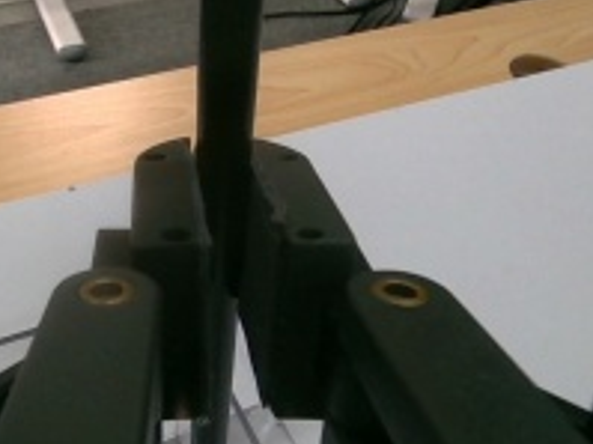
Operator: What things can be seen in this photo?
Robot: A black gripper, a dark upright rod, a white surface, a wooden tabletop, a grey floor, some dark cables and a pale furniture leg are in view.
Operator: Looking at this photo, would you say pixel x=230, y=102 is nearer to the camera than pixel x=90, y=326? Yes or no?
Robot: no
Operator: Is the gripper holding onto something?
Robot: Yes, a dark, rod-like object is between its jaws.
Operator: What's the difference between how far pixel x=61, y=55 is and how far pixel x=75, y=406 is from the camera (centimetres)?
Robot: about 130.5 cm
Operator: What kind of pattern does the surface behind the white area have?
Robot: It has a light brown wood-grain pattern.
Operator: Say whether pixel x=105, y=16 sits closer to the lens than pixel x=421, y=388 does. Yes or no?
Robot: no
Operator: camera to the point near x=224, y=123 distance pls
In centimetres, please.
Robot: about 10.1 cm
